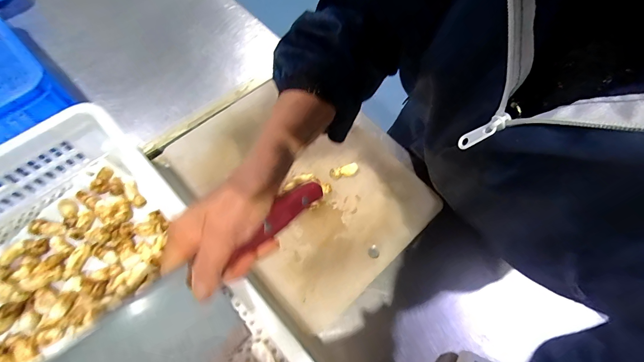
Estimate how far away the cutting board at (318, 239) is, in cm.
51.2
